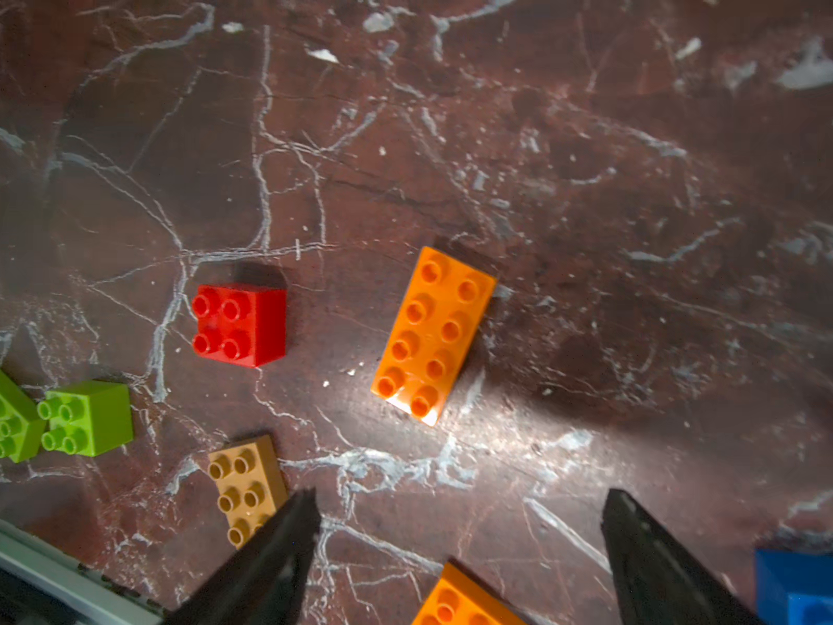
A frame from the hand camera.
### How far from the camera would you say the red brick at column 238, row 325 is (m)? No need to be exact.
It's 0.16 meters away.

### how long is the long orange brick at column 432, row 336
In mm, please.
Looks like 62 millimeters.

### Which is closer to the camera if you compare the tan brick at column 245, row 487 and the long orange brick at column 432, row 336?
The long orange brick, I think.

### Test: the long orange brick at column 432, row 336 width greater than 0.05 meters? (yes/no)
No.

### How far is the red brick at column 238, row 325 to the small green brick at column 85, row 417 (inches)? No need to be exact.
Roughly 4 inches in a straight line.

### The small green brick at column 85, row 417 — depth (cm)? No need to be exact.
Roughly 19 centimeters.

